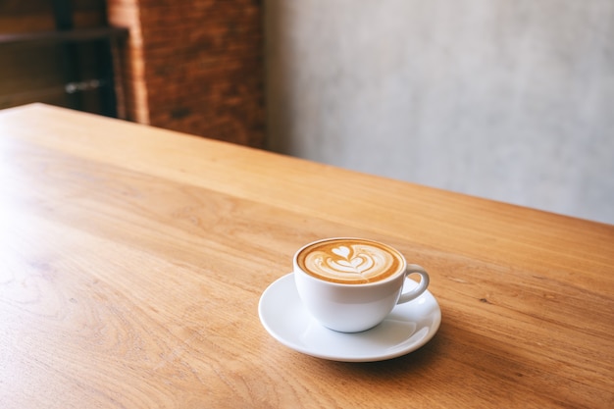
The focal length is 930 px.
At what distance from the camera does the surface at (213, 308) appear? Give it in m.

Maybe 0.864 m.

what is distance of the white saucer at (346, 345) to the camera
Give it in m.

It's 0.786 m away.

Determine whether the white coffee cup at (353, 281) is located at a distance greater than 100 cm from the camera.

no

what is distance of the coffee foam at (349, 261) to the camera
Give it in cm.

The depth is 80.8 cm.

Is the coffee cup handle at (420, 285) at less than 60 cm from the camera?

no

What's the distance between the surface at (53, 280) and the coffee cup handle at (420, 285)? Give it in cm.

~36.7 cm

